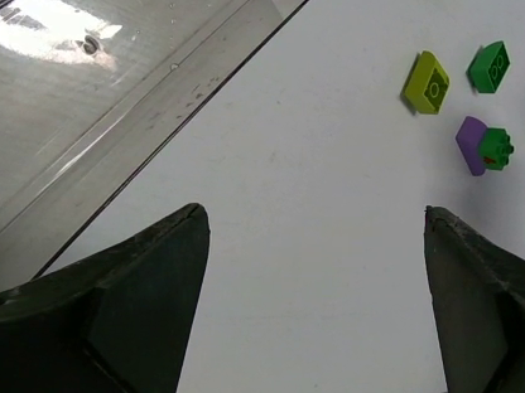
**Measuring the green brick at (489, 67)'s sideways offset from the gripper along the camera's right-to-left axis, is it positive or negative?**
negative

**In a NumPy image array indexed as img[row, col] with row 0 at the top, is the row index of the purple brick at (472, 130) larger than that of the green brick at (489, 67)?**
yes

